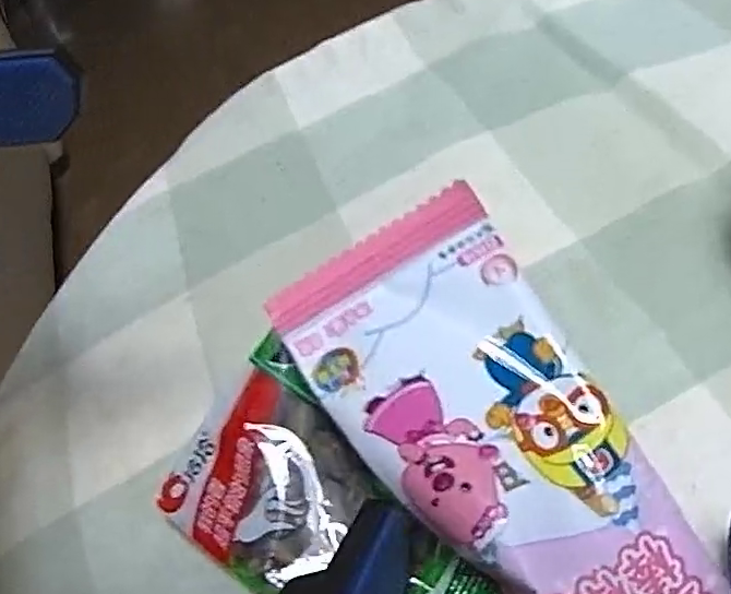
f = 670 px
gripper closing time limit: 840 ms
Now determine: the spot at <96, 216> or the pink snack pack located at <529, 456>, which is farther from the camera? The spot at <96, 216>
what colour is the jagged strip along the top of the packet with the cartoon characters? pink
Is the camera closer to the spot at <196, 68> than to the spot at <633, 380>? Nope
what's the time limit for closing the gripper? 840 ms
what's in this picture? a few shiny snack-style packets, one with cartoon characters on it, lie on a checked tablecloth with dark blue gripper parts in view.
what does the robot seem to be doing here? it looks like it's reaching in to pick up one of the packets.
